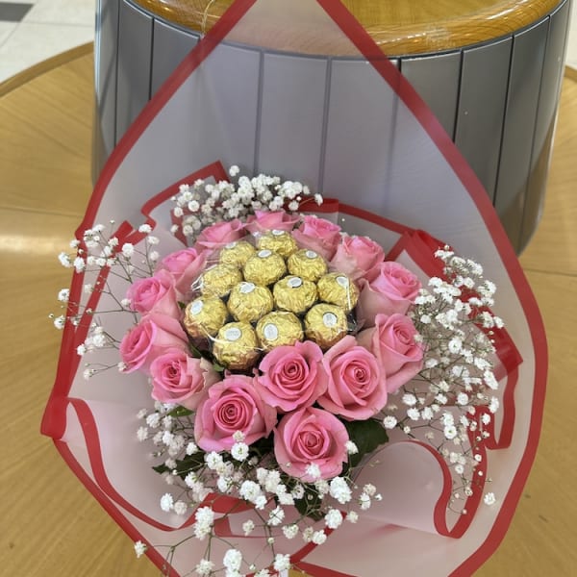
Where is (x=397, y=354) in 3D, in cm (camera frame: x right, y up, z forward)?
(9, -6, 64)

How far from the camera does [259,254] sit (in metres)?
0.72

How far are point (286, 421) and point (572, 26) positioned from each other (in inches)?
131

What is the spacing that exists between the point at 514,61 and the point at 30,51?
2.53 meters

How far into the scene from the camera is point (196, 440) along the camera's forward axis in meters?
0.63

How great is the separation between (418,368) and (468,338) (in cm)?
10

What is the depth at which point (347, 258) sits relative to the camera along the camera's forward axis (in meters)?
0.74

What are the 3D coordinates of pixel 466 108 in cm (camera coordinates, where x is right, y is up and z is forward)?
(20, 21, 87)

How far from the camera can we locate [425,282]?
761 millimetres

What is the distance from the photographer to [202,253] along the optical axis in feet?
2.52

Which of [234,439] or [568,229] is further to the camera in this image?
[568,229]

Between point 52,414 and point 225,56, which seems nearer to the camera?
point 52,414

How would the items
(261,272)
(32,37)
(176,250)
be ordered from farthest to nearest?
(32,37) > (176,250) > (261,272)

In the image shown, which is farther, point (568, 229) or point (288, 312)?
point (568, 229)

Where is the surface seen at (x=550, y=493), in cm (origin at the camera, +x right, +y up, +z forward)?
(29, -23, 84)

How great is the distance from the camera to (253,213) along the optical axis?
2.81 ft

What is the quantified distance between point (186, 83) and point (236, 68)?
2.2 inches

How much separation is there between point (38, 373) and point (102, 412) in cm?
30

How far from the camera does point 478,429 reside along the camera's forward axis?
710 mm

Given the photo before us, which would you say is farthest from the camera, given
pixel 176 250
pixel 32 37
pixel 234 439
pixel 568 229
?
pixel 32 37

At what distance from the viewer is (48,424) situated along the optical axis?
675 millimetres

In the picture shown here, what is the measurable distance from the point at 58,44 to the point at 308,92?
251 cm

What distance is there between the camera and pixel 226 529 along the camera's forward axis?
0.65 meters
